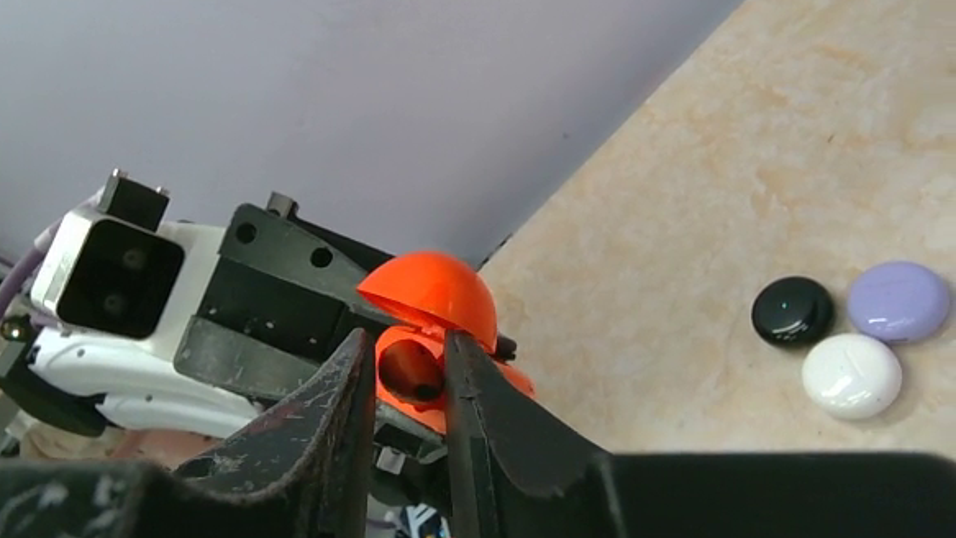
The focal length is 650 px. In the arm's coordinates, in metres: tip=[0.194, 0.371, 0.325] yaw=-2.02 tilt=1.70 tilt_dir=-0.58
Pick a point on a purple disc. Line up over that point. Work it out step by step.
Purple disc: pixel (899, 297)
Spot straight below the gripper: (442, 359)
Error right in the picture ≈ 0.098 m
Error up in the picture ≈ 0.155 m
Picture right, in the arm's axes = (cos(yaw), sin(yaw)) = (cos(-2.02), sin(-2.02)) = (-0.434, -0.901)
Picture up, in the arm's axes = (-sin(yaw), cos(yaw)) = (0.901, -0.434)
Move = error right × picture right + error up × picture up = 0.098 × (-0.434, -0.901) + 0.155 × (0.901, -0.434) = (0.097, -0.156) m
Target = tip + move = (0.194, 0.371) + (0.097, -0.156) = (0.291, 0.215) m
Distance to move = √(0.097² + (-0.156)²) = 0.184 m
Lined up to begin with (within 0.02 m)? 0.184 ≥ 0.02, so no
